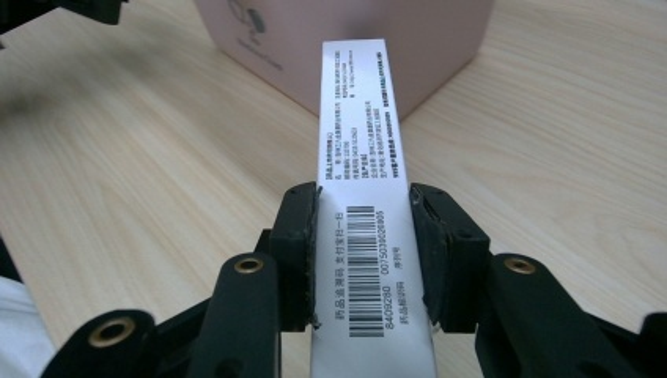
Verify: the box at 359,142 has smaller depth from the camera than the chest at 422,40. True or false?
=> True.
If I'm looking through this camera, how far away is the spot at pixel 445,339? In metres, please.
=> Roughly 0.168 m from the viewpoint.
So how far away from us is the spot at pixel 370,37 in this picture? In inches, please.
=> 6.7 in from the camera.
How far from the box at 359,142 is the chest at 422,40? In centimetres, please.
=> Looks like 13.1 cm.
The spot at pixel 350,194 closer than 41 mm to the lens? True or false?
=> False.
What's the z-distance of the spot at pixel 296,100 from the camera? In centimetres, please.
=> I'd estimate 26.1 cm.
